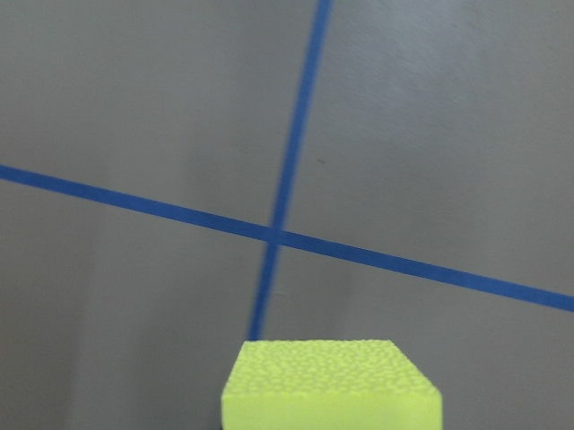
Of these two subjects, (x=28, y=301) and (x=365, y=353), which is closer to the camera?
(x=365, y=353)

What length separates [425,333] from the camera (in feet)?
0.897

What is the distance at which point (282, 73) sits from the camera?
0.283 meters

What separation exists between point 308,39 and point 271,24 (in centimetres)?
2.8

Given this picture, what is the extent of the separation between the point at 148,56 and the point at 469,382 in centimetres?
30.9

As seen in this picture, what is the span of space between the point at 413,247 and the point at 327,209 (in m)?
0.063

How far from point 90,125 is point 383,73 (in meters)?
0.206

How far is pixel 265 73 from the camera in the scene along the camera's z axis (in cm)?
28.4

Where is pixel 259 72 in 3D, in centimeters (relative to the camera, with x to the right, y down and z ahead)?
(-1.9, -9.7, 28.4)

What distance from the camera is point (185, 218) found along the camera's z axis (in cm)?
28.4

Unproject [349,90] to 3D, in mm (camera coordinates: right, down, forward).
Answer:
(42, -83, 281)

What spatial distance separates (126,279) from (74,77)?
14.7 centimetres

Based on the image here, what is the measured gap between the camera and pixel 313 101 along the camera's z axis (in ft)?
0.924

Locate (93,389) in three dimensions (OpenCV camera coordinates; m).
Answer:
(-0.133, 0.121, 0.284)

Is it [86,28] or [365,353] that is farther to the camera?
[86,28]

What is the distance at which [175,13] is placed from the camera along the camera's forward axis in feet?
0.945

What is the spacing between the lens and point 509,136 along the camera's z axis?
0.900ft

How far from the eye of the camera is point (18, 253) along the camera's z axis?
0.289m

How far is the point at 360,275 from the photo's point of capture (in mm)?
277

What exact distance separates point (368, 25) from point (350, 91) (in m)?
0.047

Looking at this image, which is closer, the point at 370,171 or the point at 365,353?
the point at 365,353
